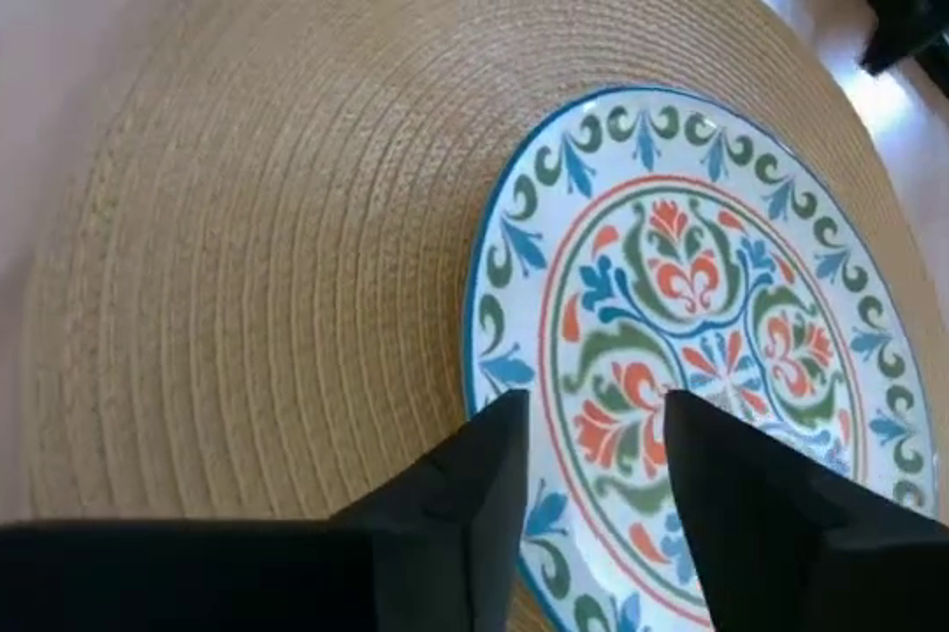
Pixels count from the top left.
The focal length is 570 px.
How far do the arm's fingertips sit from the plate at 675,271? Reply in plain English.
The fingertips are 4.1 inches from the plate at 675,271.
